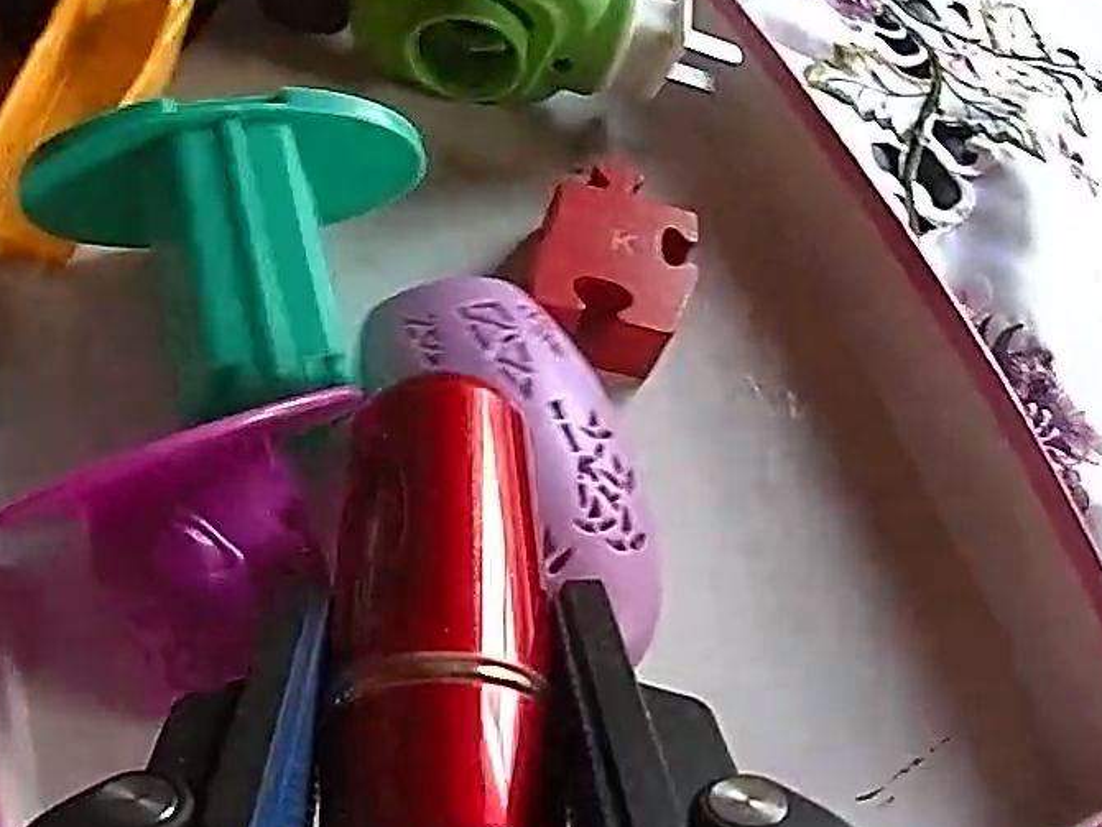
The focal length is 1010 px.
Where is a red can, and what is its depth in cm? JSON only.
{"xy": [443, 640], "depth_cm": 10.1}
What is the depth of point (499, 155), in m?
0.235
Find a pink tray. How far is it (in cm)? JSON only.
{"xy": [818, 507], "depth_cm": 19.2}
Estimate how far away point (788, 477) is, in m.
0.195
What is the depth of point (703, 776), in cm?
8.2
